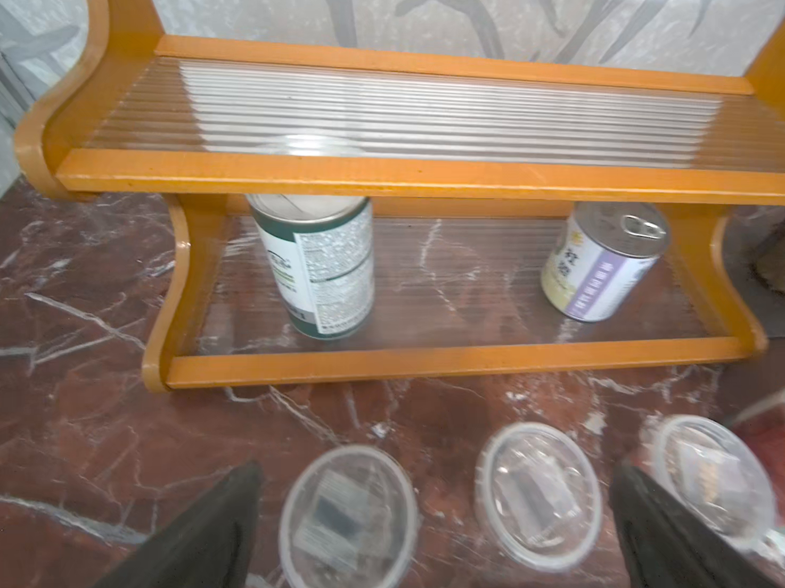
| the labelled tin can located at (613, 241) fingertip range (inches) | 9.2 |
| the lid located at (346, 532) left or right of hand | left |
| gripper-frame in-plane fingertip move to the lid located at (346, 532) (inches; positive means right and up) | -1.7, -4.0 |
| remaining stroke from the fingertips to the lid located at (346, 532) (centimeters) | 4.7 |
